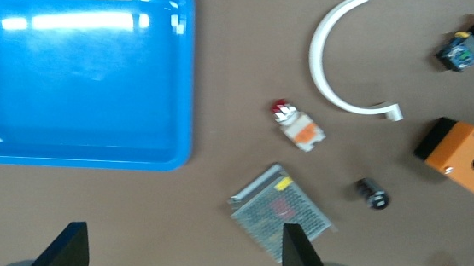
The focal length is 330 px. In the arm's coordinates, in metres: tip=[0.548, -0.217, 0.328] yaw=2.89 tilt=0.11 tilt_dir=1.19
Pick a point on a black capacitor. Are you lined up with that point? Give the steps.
Black capacitor: at (369, 189)
Spot straight below the gripper: (202, 113)
Offset right in the picture ≈ 0.240 m
Offset up in the picture ≈ -0.111 m
Picture right, in the arm's axes = (cos(yaw), sin(yaw)) = (cos(2.89), sin(2.89)) = (-0.969, 0.249)
Picture up, in the arm's axes = (-sin(yaw), cos(yaw)) = (-0.249, -0.969)
Move = offset right × picture right + offset up × picture up = 0.240 × (-0.969, 0.249) + (-0.111) × (-0.249, -0.969) = (-0.205, 0.167) m
Goal = tip + move = (0.548, -0.217) + (-0.205, 0.167) = (0.343, -0.050) m
Distance to move = √((-0.205)² + 0.167²) = 0.264 m
Lined up (within 0.02 m)? 0.264 ≥ 0.02, so no
